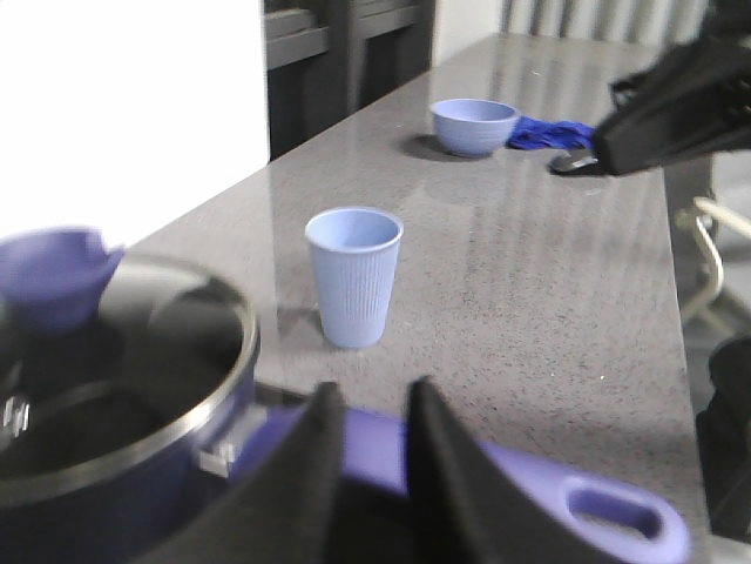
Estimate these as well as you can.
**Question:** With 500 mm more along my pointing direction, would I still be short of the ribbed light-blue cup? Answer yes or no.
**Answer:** no

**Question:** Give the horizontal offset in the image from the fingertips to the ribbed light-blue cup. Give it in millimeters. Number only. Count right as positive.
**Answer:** -15

